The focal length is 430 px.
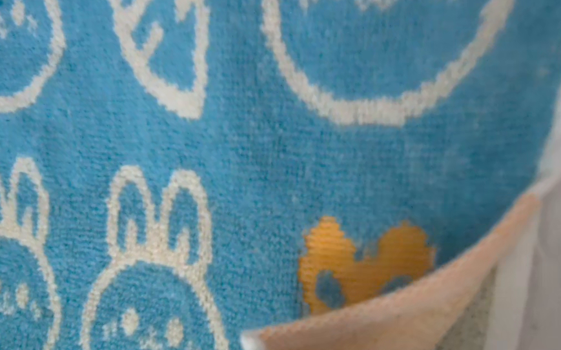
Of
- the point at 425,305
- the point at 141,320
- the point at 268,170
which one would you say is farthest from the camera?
the point at 141,320

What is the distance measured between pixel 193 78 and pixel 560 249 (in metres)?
0.095

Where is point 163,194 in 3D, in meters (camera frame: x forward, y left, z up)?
(0.127, 0.034, -0.006)

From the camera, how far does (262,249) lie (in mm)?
113

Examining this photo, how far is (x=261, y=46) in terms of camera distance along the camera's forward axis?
0.111 metres

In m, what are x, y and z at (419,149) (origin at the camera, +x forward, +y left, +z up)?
(0.095, -0.031, 0.004)

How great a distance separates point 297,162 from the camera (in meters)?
0.108

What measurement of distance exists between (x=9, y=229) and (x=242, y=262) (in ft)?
0.316

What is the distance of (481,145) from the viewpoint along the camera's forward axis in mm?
90

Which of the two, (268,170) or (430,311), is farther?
(268,170)

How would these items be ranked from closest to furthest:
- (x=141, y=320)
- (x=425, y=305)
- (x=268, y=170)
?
(x=425, y=305) → (x=268, y=170) → (x=141, y=320)

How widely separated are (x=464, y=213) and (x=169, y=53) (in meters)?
0.085

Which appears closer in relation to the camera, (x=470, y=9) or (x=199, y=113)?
(x=470, y=9)

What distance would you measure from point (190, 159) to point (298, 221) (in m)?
0.035

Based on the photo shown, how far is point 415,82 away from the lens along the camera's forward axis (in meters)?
0.095

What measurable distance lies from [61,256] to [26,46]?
6.4 centimetres

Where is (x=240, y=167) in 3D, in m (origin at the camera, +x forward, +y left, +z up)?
(0.115, 0.010, 0.001)

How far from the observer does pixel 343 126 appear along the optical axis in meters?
0.102

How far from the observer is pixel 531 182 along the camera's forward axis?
0.281 feet

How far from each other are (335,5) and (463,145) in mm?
41

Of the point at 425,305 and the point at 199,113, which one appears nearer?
the point at 425,305

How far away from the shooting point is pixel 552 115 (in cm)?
8.4

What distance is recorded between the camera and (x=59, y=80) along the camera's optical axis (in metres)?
0.142
